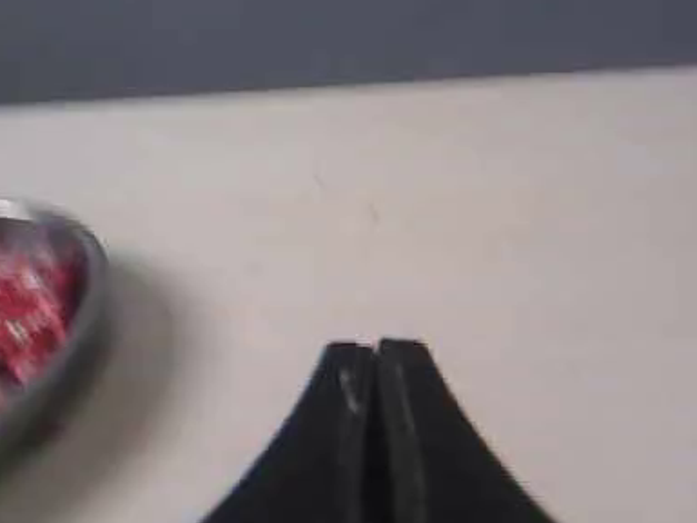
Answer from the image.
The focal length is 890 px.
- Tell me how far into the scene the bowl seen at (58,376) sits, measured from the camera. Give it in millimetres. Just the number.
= 399
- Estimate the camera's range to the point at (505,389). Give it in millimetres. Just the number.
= 396
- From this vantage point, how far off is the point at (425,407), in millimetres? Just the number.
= 98
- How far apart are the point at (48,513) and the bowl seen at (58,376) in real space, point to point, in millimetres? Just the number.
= 57
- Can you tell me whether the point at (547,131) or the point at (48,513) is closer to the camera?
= point at (48,513)
